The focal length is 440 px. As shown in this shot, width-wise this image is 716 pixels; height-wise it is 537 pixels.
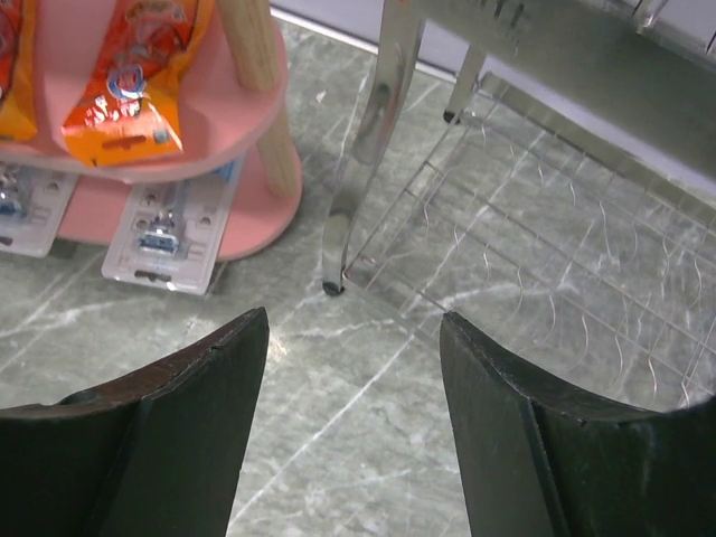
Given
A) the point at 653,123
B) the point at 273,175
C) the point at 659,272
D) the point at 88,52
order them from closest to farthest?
1. the point at 653,123
2. the point at 88,52
3. the point at 273,175
4. the point at 659,272

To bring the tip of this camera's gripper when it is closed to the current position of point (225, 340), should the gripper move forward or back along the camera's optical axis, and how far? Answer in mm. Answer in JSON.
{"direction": "back", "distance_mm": 38}

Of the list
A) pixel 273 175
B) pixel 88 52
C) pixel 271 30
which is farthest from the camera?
pixel 273 175

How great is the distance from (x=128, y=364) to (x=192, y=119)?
26.3 cm

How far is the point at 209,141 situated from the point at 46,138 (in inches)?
4.07

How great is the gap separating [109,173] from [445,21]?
0.24 meters

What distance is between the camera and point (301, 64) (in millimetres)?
558

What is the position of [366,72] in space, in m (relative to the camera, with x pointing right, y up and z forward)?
(0.000, 0.248, 0.560)

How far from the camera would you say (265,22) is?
0.26 m

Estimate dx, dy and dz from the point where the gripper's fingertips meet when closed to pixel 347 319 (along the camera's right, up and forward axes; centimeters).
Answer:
(-1.4, -3.7, 30.7)

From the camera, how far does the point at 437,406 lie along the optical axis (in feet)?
1.43

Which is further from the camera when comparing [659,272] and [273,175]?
[659,272]

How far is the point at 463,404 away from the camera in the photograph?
0.11m

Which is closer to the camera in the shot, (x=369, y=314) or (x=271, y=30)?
(x=271, y=30)

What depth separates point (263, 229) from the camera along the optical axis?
17.75 inches

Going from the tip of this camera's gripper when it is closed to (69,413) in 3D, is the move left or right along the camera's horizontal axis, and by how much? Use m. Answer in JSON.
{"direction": "left", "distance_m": 0.036}

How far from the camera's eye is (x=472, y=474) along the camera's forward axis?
0.333 feet

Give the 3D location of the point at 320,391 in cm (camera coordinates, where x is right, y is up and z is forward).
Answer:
(-4.5, -12.3, 43.2)

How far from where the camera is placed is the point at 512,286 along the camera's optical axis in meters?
0.48

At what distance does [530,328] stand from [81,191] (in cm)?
49.1

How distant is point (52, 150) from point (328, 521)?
368 millimetres

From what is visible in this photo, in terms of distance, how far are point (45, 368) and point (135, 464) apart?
0.45 metres

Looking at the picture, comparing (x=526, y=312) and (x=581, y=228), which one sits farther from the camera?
(x=581, y=228)

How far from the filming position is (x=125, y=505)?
2.63 inches

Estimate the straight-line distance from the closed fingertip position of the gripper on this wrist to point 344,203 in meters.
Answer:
0.18

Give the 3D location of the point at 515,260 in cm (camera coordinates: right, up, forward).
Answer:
(16.7, 0.7, 49.1)

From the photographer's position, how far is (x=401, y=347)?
1.480 ft
